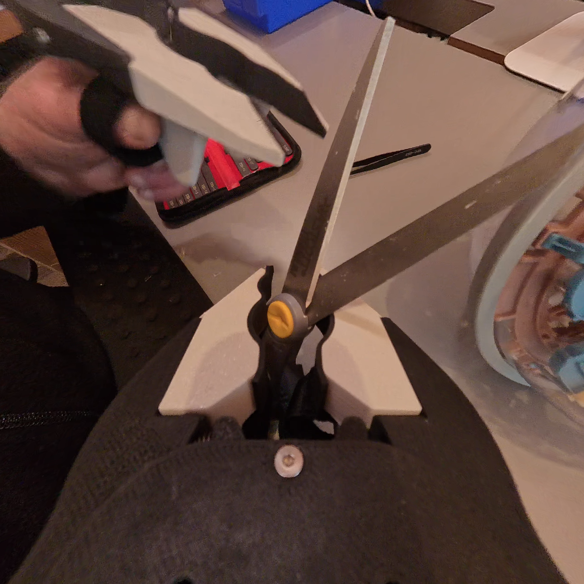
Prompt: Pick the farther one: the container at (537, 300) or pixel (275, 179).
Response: Pixel (275, 179) is more distant.

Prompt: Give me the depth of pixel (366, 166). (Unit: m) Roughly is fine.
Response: 0.27 m.

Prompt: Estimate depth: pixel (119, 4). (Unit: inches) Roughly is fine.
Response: I'd say 5 in.

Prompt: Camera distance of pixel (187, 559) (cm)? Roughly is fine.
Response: I'd say 4 cm.

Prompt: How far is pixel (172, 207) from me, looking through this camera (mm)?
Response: Its depth is about 286 mm.

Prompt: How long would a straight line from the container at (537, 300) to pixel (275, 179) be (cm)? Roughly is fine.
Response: I'd say 26 cm.

